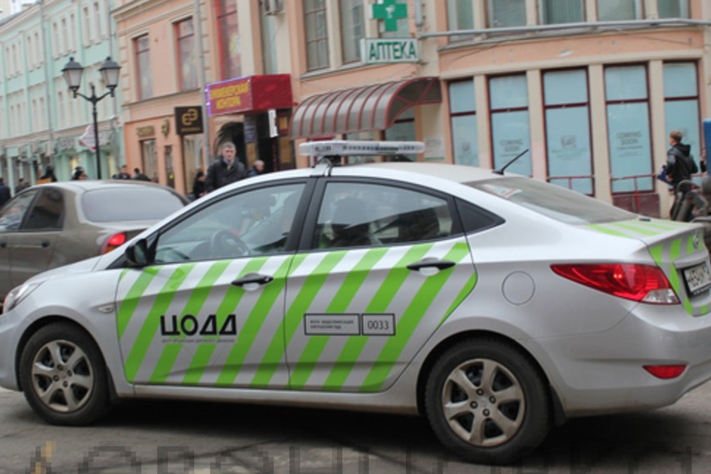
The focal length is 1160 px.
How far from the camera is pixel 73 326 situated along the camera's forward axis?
23.1ft

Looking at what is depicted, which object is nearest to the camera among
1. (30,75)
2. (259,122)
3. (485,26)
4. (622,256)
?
(622,256)

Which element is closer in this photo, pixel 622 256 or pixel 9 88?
pixel 622 256

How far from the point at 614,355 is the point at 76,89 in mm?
22526

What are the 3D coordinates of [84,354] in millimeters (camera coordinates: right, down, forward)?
(-1640, 712, 6995)

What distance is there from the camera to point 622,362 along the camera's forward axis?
18.4ft

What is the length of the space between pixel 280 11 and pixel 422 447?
26.2 metres

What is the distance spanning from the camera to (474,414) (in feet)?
19.1

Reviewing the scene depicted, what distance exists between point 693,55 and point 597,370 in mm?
20168

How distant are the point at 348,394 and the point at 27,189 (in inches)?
297

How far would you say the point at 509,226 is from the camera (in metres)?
5.90

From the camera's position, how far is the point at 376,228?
6.26 m

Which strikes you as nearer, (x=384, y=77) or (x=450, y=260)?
(x=450, y=260)

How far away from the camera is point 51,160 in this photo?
189 feet

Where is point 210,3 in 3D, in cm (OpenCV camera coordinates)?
(-444, -713, 3534)

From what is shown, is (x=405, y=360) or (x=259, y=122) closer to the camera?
(x=405, y=360)

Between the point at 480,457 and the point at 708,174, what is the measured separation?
5617 millimetres

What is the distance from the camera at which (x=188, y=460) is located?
619 centimetres

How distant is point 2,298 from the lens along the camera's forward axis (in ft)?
41.7

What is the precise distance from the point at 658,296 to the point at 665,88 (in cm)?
1976

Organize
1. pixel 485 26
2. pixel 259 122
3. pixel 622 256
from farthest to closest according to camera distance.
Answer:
pixel 259 122 → pixel 485 26 → pixel 622 256

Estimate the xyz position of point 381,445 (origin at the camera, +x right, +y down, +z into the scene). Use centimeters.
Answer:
(14, 114, 641)

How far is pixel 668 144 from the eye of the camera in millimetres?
24616
